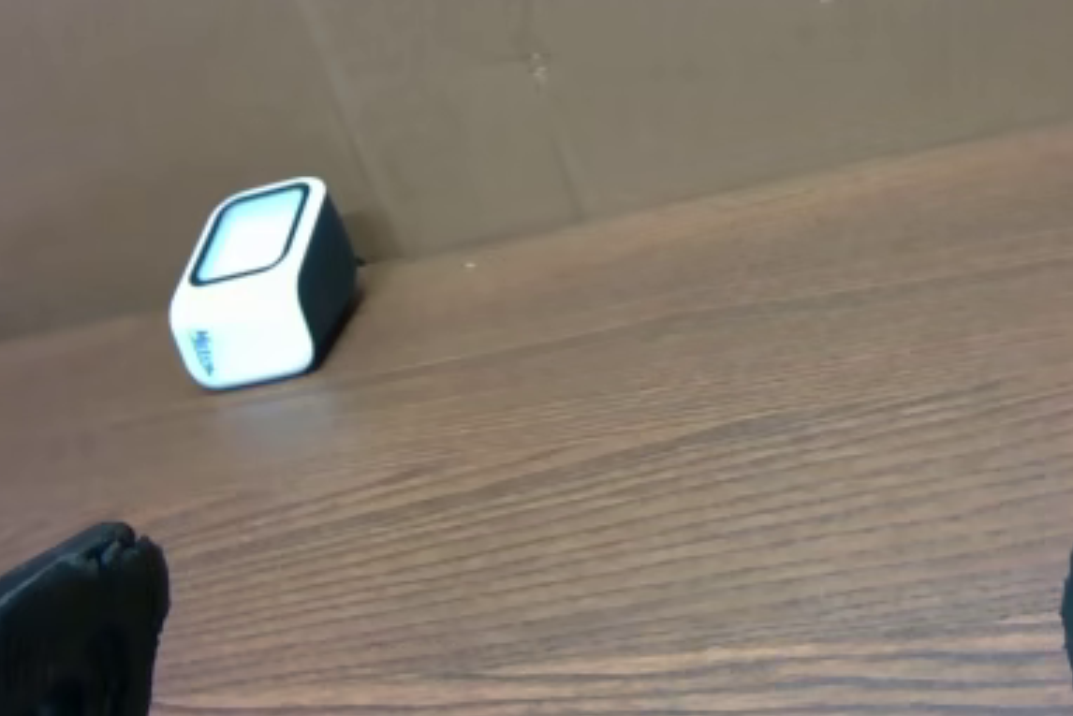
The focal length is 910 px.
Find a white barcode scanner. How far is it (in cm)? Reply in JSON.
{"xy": [262, 299], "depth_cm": 54.7}
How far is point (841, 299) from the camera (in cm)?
47.1
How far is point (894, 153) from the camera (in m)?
0.610
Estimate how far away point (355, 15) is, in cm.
61.9
